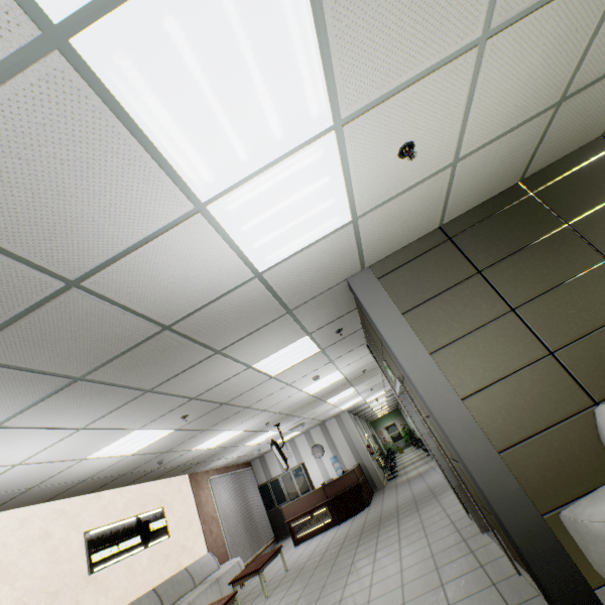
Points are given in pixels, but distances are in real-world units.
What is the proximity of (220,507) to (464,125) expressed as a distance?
12336 millimetres

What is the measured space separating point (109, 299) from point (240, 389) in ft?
11.4

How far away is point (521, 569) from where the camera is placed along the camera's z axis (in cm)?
311

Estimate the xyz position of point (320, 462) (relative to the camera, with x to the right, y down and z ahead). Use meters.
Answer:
(0.75, 7.01, 14.18)

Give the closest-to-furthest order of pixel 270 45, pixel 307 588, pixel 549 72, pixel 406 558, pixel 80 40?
1. pixel 80 40
2. pixel 270 45
3. pixel 549 72
4. pixel 406 558
5. pixel 307 588

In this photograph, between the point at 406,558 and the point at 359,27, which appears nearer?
the point at 359,27

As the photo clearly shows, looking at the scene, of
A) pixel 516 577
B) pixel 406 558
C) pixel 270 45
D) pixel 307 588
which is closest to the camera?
pixel 270 45

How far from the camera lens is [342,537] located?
331 inches

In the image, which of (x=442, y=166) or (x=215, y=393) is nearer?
(x=442, y=166)

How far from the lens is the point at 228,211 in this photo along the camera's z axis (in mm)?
2183

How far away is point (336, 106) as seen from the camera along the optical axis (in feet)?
6.29

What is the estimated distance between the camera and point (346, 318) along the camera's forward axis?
4.88 m

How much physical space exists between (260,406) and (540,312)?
5.54 m

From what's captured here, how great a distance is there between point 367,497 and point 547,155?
11.4 meters

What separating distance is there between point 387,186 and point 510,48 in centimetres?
110

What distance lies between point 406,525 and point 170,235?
7.39 meters

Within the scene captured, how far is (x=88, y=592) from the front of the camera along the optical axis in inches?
232

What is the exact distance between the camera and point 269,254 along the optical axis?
2.78m

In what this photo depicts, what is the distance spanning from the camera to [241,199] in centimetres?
215

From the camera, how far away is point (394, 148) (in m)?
2.40

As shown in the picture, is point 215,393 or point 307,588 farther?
point 307,588

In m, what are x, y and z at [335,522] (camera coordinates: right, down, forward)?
(1.03, 7.03, 10.33)

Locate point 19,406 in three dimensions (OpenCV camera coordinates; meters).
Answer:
(-2.69, 0.99, 2.99)
